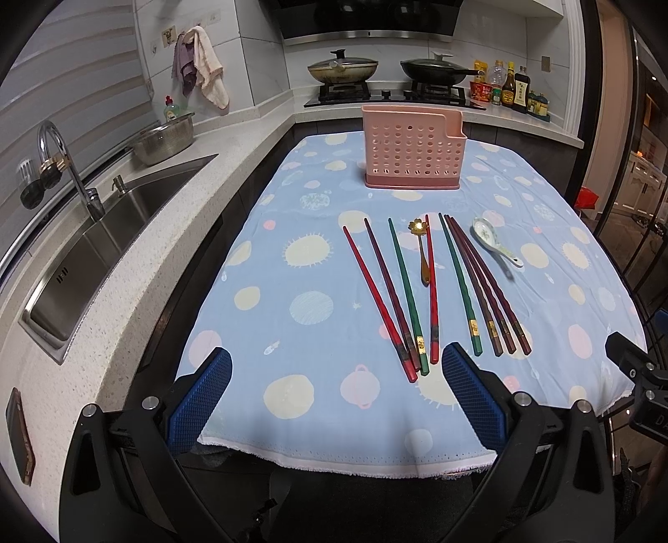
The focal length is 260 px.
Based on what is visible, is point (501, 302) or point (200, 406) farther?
point (501, 302)

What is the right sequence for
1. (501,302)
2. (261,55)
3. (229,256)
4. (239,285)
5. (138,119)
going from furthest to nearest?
(261,55) > (138,119) > (229,256) > (239,285) > (501,302)

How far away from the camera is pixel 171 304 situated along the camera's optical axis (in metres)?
0.282

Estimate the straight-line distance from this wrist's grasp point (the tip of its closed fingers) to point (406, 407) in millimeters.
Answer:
119

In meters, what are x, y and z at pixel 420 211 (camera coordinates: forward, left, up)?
(0.384, -0.135, 0.093)

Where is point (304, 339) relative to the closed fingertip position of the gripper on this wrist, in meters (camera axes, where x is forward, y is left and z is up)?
(0.120, 0.030, -0.034)

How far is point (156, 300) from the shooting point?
253 millimetres

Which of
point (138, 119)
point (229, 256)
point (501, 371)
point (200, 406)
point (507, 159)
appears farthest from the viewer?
point (138, 119)

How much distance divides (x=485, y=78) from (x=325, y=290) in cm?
155.0

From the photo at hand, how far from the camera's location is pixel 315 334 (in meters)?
0.254

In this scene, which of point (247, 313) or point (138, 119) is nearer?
point (247, 313)

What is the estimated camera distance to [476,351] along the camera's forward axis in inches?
8.49

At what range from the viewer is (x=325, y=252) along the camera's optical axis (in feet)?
1.106

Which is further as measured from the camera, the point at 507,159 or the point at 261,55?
the point at 261,55

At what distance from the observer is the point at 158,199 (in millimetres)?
595

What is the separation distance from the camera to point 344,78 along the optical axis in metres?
0.855

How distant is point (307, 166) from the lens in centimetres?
53.4

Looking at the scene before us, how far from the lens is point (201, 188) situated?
405 mm

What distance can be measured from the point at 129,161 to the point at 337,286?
3.072 ft

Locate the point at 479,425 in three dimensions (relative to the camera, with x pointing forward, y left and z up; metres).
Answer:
(0.067, -0.051, -0.054)

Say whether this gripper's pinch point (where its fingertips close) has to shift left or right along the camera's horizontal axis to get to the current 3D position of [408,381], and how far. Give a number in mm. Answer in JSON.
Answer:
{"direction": "right", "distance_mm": 66}

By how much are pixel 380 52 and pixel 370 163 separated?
3.761 ft

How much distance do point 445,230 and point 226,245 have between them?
0.356 meters

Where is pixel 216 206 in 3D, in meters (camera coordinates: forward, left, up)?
(0.390, 0.199, 0.109)

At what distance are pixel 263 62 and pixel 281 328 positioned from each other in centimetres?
110.1

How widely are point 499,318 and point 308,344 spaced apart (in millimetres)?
206

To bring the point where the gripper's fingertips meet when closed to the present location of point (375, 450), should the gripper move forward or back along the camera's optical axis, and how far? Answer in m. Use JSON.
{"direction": "forward", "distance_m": 0.037}
